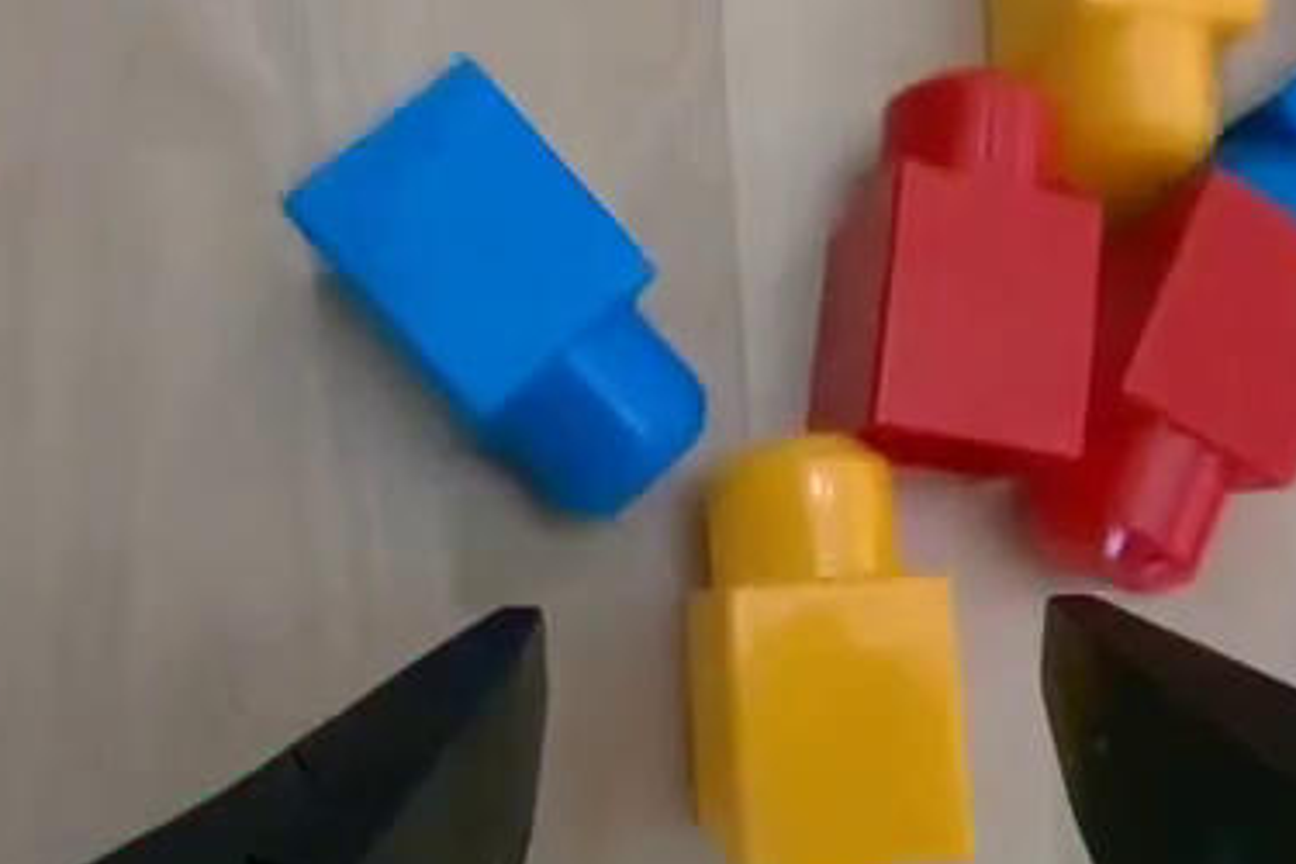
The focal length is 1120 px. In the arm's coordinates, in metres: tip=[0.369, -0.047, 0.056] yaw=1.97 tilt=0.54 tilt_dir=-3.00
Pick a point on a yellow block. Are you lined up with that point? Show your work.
Yellow block: at (827, 679)
Where the gripper would land: (723, 650)
Offset right in the image ≈ 0.013 m
Offset up in the image ≈ -0.005 m
Image right, in the arm's axes = (cos(yaw), sin(yaw)) = (cos(1.97), sin(1.97)) = (-0.389, 0.921)
Image up, in the arm's axes = (-sin(yaw), cos(yaw)) = (-0.921, -0.389)
Move = offset right × image right + offset up × image up = 0.013 × (-0.389, 0.921) + (-0.005) × (-0.921, -0.389) = (0.000, 0.014) m
Target = tip + move = (0.369, -0.047) + (0.000, 0.014) = (0.369, -0.033) m
Length of the move = √(0.000² + 0.014²) = 0.014 m
Lined up (within 0.02 m)? 0.014 < 0.02, so yes
